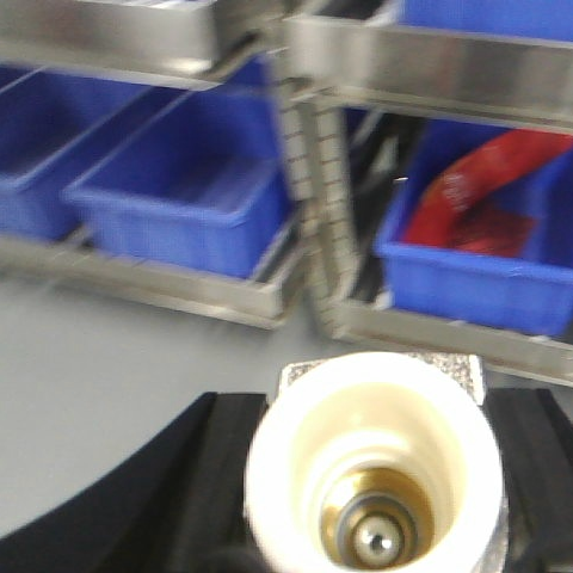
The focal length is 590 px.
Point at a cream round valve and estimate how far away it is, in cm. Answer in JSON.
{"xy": [373, 474], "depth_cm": 11.6}
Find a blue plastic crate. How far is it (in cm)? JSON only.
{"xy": [529, 293], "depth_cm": 99.3}
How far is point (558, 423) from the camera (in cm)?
10.6
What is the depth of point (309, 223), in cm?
104.6
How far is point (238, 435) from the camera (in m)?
0.107
